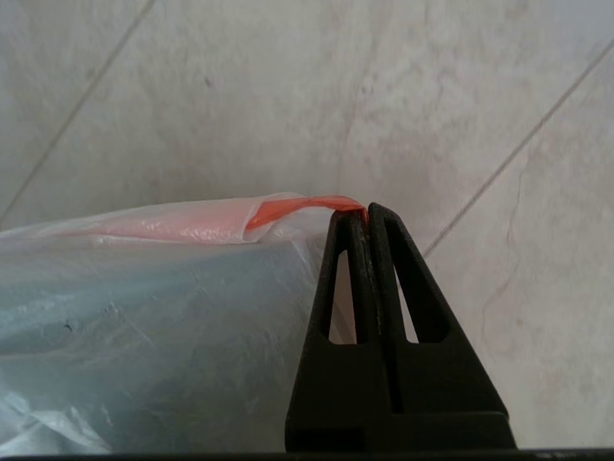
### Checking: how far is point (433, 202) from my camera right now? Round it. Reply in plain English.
The distance between the lens and point (433, 202) is 33 centimetres.

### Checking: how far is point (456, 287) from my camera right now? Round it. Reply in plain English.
The distance between the lens and point (456, 287) is 33 centimetres.

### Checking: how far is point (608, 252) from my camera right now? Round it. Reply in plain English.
The distance between the lens and point (608, 252) is 31 centimetres.

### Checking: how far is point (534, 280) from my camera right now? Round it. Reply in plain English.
The distance between the lens and point (534, 280) is 32 centimetres.

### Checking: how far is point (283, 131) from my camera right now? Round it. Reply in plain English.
The distance between the lens and point (283, 131) is 34 centimetres.

